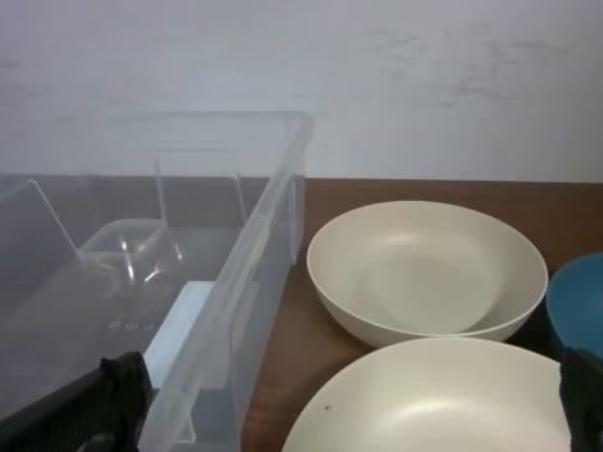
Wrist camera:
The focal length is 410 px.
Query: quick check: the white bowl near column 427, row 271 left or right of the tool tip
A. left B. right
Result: B.
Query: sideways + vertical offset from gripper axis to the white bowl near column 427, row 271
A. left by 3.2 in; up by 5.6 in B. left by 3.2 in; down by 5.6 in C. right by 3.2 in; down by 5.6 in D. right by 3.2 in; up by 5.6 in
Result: C.
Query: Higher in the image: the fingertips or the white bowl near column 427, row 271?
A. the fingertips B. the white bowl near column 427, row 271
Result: B.
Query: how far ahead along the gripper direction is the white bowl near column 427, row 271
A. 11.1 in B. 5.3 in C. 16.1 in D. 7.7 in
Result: A.
